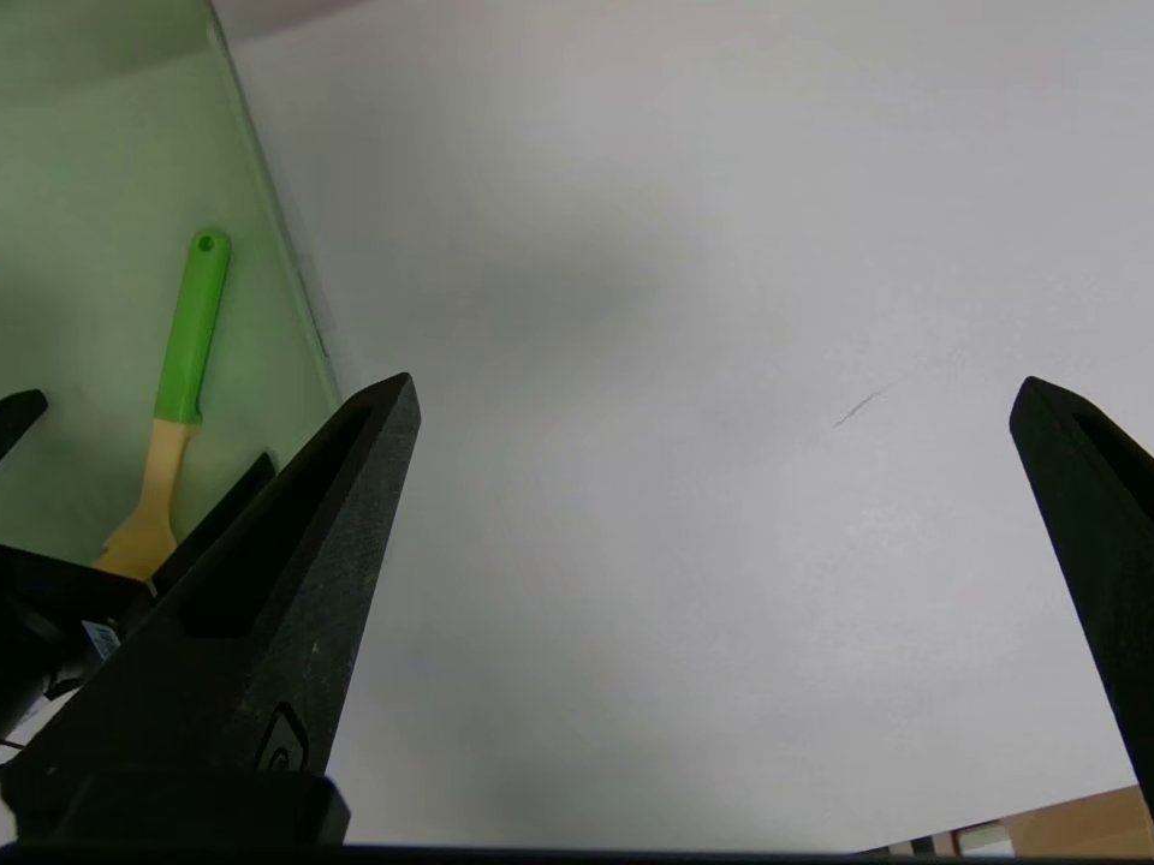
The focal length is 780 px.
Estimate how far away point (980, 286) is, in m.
0.308
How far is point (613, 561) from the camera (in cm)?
32.4
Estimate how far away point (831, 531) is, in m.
0.321
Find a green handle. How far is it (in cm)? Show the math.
Position in the image: (202, 280)
Edges: (175, 422), (211, 228)
Span in the image = √((211 - 175)² + (422 - 228)²) = 197 px
Real span ≈ 7.8 cm
Depth = focal length × real span / span in the image = 780 × 7.8 / 197 = 30.9 cm
